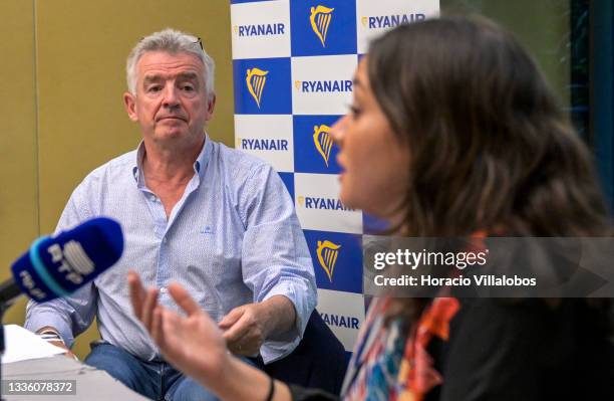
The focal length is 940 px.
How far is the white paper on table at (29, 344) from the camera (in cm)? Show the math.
Opposite edges: (1, 360), (65, 351)
Actual size ≈ 17.1 cm
Apparent size = sqrt((65 - 1)^2 + (360 - 351)^2) = 65 px
Depth = focal length * actual size / apparent size = 940 * 17.1 / 65 = 247.3 cm
